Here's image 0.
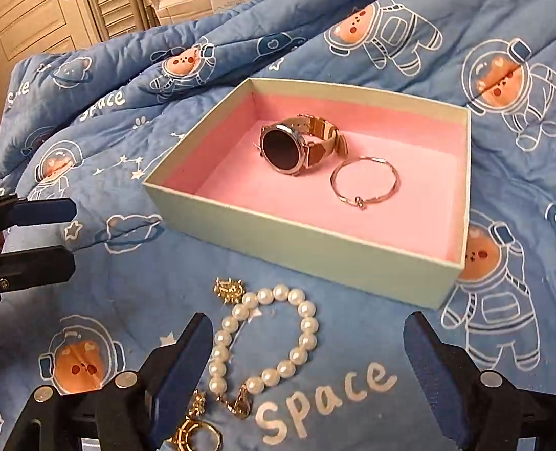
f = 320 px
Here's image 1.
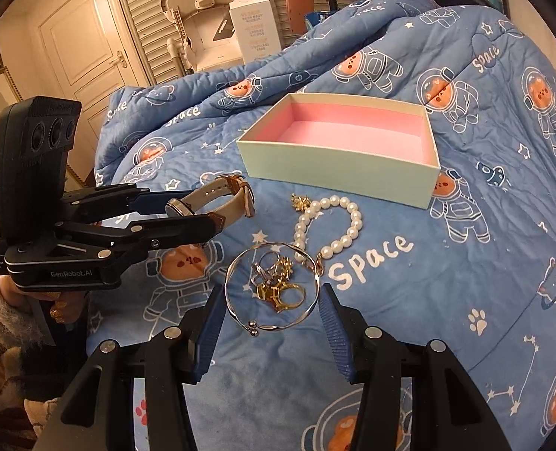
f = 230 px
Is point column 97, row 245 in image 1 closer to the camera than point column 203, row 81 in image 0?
Yep.
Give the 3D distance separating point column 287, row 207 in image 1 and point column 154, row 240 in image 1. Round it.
0.13 m.
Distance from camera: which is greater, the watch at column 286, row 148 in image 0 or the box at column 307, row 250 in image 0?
The watch.
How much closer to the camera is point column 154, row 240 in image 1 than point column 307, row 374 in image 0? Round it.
0.04 m.
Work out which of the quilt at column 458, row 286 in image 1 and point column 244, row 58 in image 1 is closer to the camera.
The quilt at column 458, row 286 in image 1.
